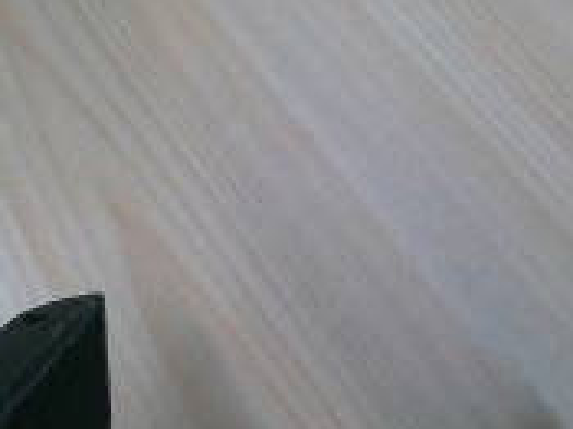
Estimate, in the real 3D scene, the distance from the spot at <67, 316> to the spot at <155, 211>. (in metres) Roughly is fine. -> The distance of the spot at <67, 316> from the spot at <155, 211> is about 0.05 metres.
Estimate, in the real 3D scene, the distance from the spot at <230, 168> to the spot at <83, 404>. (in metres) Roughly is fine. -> The distance of the spot at <230, 168> from the spot at <83, 404> is about 0.07 metres.
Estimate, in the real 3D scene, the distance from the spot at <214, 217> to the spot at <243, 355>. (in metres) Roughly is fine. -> The distance of the spot at <214, 217> from the spot at <243, 355> is about 0.03 metres.
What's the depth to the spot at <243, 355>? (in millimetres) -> The distance between the lens and the spot at <243, 355> is 124 millimetres.
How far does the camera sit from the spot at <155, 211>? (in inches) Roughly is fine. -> From the viewpoint of this photo, the spot at <155, 211> is 5 inches away.
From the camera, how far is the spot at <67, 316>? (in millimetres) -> The distance between the lens and the spot at <67, 316> is 84 millimetres.
